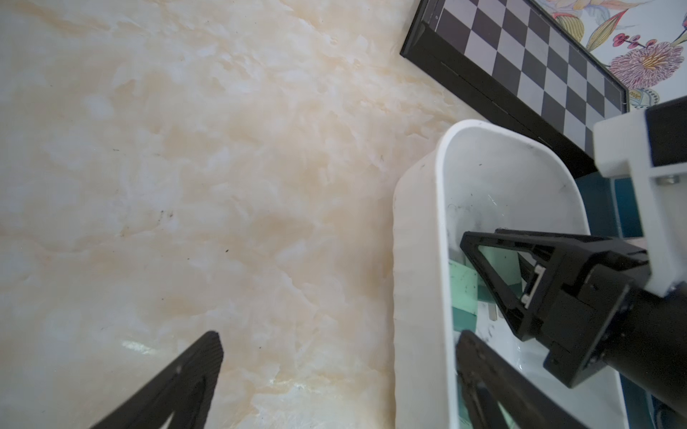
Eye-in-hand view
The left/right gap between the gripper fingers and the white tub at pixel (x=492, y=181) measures 13.6 centimetres right.
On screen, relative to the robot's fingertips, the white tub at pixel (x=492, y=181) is higher.
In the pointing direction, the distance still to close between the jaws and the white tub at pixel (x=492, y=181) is 14.1 centimetres.
